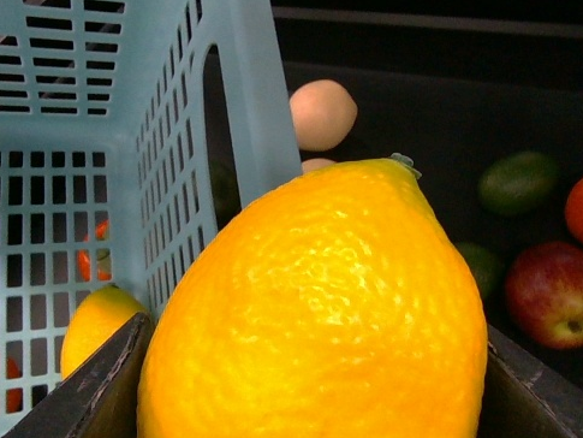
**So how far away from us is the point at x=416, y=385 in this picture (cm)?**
7.0 cm.

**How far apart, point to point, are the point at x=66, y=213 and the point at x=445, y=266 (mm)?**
286 mm.

